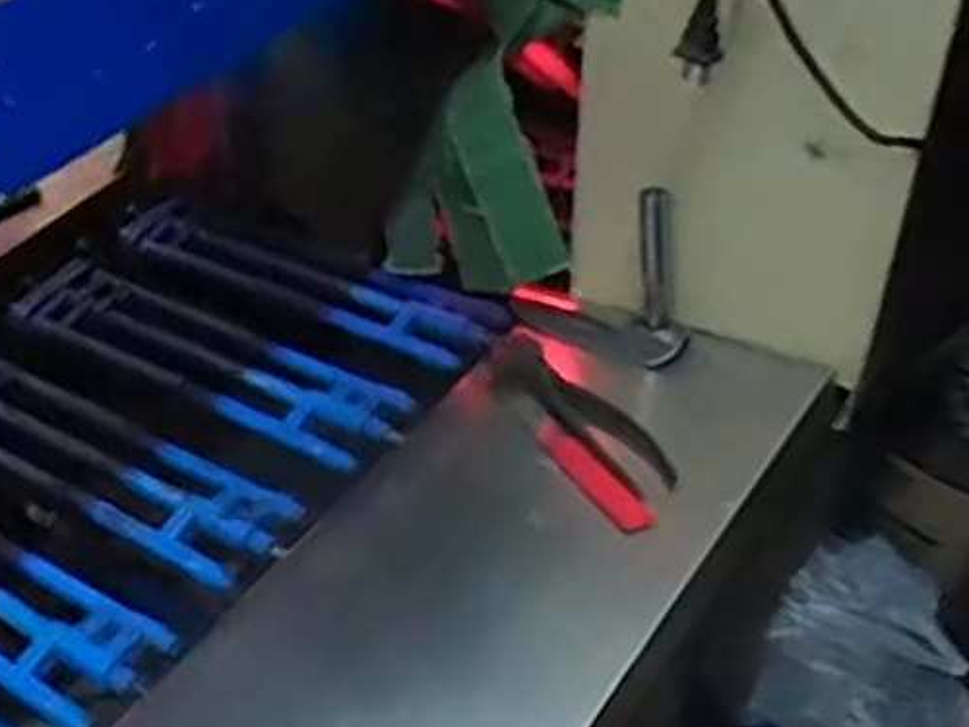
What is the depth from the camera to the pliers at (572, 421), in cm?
84.2
